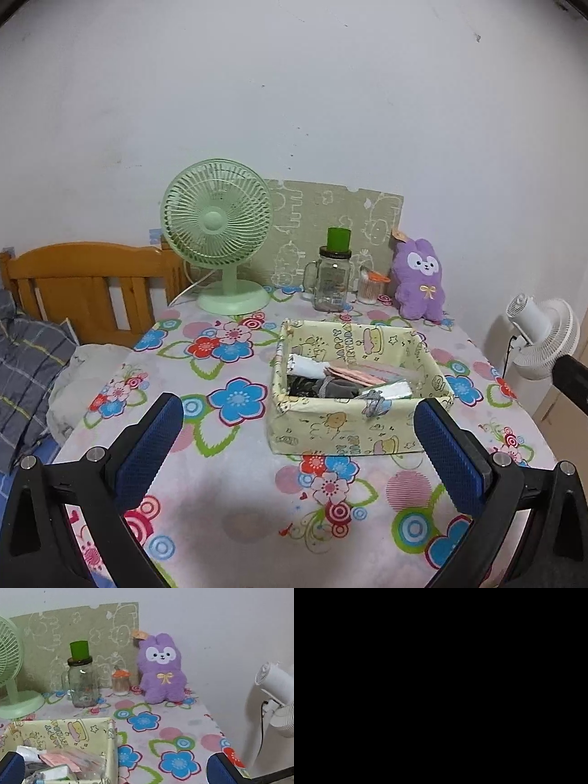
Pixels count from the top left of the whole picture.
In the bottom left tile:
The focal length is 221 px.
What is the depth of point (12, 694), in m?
0.645
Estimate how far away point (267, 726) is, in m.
0.655
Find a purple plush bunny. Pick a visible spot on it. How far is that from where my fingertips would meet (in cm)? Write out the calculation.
Where the fingertips would meet: pixel (117, 751), depth ≈ 12.9 cm
Purple plush bunny: pixel (162, 668), depth ≈ 61.3 cm
Forward = object depth − fingertip depth = 61.3 − 12.9 = 48.4 cm
Right of the fingertips ≈ 13.1 cm
Down from the fingertips ≈ -10.1 cm
Straight-line distance = √(forward² + right² + down²) = √(48.4² + 13.1² + (-10.1)²) = 51.1 cm
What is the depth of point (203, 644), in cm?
70.7
